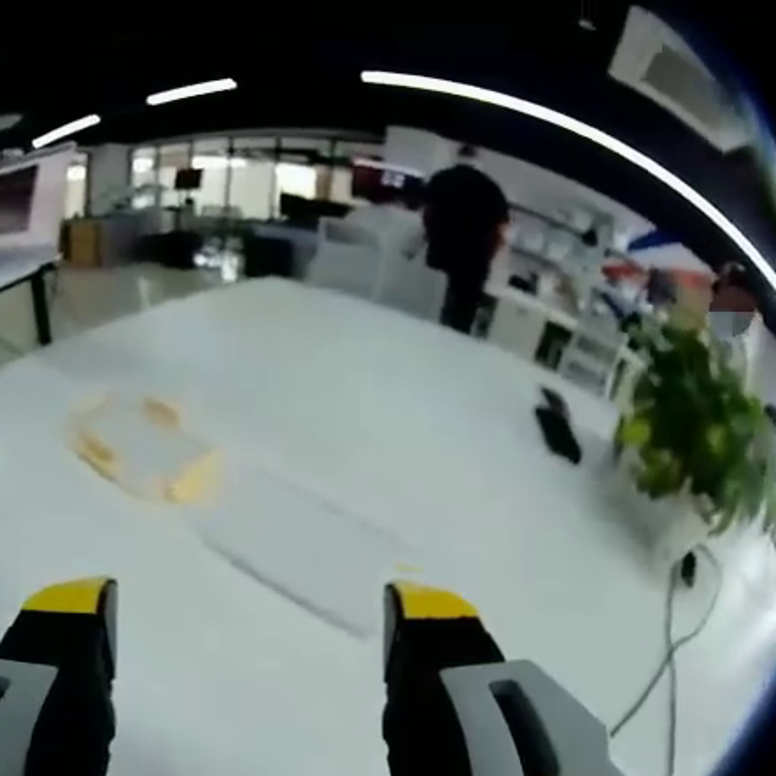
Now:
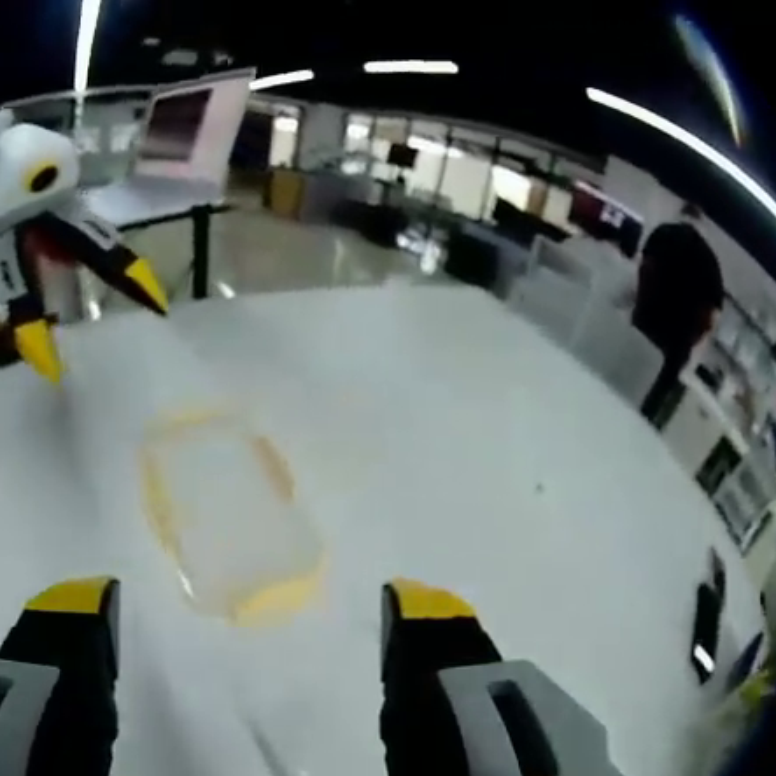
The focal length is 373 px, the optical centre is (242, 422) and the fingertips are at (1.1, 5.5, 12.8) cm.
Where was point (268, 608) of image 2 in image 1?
[193, 488]
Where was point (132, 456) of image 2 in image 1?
[61, 440]
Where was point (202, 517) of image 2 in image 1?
[127, 457]
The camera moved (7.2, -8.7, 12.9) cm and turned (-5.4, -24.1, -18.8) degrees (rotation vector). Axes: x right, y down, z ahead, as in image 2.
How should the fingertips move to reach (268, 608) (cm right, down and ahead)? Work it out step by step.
Same point in image 1: (193, 488)
Lens distortion: too large to triangulate
Estimated depth ≈ 22.5 cm
Right of the camera ≈ 1.7 cm
Down from the camera ≈ 12.3 cm
From the fingertips = (right, down, depth) - fingertips = (1.7, 12.3, 22.5) - (1.1, 5.5, 12.8) = (0.6, 6.8, 9.7) cm
Between the fingers? no
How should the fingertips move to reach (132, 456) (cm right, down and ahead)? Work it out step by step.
Same point in image 1: (61, 440)
Lens distortion: too large to triangulate
Estimated depth ≈ 31.7 cm
Right of the camera ≈ -9.7 cm
Down from the camera ≈ 2.9 cm
From the fingertips = (right, down, depth) - fingertips = (-9.7, 2.9, 31.7) - (1.1, 5.5, 12.8) = (-10.8, -2.6, 18.9) cm
Between the fingers? no
